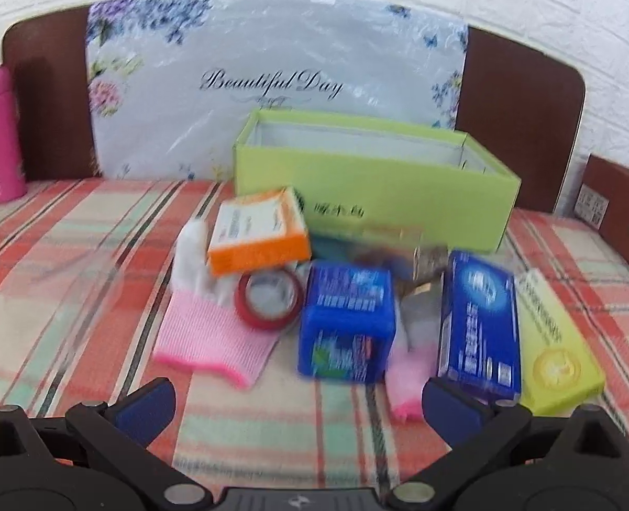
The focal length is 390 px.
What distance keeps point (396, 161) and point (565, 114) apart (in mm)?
350

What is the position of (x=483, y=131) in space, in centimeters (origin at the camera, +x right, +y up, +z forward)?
(23.1, 17.3, 48.0)

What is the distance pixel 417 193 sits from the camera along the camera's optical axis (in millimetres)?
353

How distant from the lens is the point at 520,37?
429 millimetres

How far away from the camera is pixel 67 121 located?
1.454ft

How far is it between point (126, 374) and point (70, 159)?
40.6cm

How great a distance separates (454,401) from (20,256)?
1.282 feet

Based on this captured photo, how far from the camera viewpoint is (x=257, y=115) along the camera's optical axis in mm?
457

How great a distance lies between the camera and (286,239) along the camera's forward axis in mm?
247

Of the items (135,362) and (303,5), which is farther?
(303,5)

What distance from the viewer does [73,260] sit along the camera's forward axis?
31.0 cm

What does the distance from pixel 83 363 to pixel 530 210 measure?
1.981 feet

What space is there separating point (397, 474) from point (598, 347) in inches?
9.77

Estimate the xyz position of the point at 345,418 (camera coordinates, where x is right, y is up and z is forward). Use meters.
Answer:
(0.019, -0.095, 0.213)

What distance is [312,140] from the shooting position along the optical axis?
1.567 feet

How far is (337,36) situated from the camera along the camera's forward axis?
415 millimetres

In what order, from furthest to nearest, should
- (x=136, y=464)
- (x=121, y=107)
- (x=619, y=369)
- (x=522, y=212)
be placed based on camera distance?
(x=522, y=212) → (x=121, y=107) → (x=619, y=369) → (x=136, y=464)

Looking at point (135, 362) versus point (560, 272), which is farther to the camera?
point (560, 272)

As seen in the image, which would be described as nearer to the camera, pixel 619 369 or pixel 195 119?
pixel 619 369

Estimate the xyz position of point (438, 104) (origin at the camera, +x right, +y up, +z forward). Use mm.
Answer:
(161, 197, 462)

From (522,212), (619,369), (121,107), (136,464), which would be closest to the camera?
(136,464)

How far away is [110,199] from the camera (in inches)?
16.48

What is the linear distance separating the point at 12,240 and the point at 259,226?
293 mm
